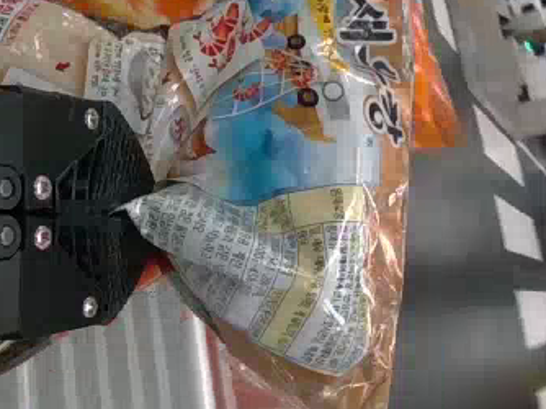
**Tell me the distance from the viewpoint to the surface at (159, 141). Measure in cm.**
about 20.4 cm

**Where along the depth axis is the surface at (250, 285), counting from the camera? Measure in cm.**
about 16.8 cm

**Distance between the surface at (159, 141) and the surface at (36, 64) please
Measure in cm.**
about 4.7 cm

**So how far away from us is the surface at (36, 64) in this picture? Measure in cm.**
about 21.5 cm

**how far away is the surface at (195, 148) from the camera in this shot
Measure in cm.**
about 19.4 cm

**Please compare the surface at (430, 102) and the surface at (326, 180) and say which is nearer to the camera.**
the surface at (326, 180)

